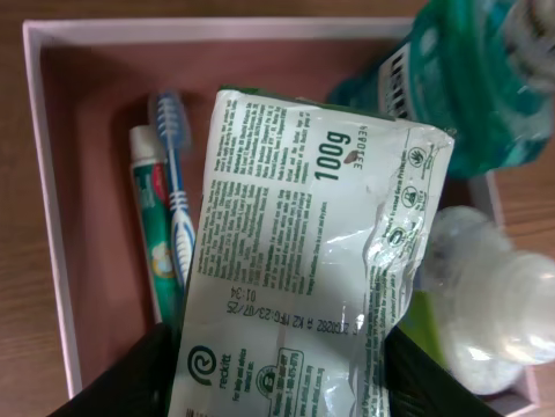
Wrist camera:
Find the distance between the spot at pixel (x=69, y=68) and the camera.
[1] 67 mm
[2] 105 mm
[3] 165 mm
3
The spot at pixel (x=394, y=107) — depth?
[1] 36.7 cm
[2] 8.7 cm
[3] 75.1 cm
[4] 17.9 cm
4
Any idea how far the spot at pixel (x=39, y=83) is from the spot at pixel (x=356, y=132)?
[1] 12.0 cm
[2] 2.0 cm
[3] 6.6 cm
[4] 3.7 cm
1
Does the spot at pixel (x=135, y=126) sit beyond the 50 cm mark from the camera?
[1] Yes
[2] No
2
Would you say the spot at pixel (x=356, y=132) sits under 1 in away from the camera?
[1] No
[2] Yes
1
